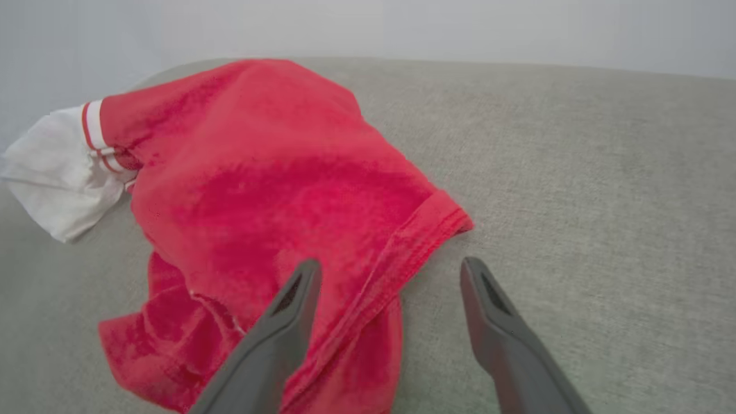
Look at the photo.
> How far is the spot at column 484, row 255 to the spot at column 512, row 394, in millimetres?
121 millimetres.
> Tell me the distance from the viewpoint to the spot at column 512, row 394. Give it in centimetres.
6.7 centimetres.
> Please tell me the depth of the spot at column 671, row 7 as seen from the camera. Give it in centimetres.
37.1 centimetres.
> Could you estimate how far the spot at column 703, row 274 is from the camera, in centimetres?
15.3 centimetres.
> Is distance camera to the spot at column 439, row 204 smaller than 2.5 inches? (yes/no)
No.
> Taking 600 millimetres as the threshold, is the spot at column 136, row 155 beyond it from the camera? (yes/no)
No.
